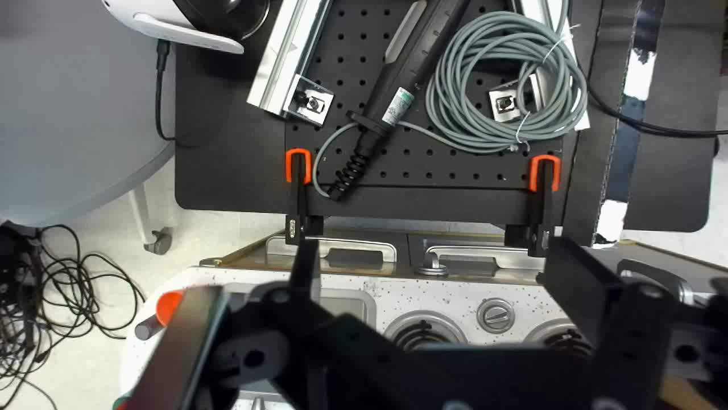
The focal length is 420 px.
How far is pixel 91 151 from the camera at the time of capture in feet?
2.508

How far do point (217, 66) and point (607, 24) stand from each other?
0.423m

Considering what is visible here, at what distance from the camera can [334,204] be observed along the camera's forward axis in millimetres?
482

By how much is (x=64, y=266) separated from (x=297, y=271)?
1.464m

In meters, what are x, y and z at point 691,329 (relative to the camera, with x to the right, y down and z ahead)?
(0.087, 0.033, 0.110)

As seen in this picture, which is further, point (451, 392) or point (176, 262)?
point (176, 262)

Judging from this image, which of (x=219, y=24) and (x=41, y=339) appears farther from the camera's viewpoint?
(x=41, y=339)

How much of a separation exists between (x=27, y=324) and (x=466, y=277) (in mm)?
1378

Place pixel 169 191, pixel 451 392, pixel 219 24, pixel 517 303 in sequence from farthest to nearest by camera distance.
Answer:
pixel 169 191 → pixel 517 303 → pixel 219 24 → pixel 451 392

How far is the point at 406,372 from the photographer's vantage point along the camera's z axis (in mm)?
78

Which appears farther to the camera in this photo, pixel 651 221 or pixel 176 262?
pixel 176 262

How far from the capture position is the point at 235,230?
1222 mm

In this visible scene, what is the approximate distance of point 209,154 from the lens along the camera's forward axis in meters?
0.489

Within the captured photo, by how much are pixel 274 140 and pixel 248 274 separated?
0.844 ft

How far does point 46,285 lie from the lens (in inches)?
50.59

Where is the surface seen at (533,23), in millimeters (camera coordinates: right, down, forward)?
(160, -171, 392)

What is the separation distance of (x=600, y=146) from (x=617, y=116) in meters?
0.034

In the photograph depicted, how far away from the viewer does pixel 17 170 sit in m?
0.783

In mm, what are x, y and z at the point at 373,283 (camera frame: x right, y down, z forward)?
(16, 117, 625)

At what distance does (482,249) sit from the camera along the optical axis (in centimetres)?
73.2

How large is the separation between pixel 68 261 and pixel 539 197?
138.1 cm

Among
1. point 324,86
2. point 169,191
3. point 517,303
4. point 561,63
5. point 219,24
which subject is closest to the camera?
point 561,63

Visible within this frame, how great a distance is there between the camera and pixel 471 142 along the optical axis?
1.446 feet
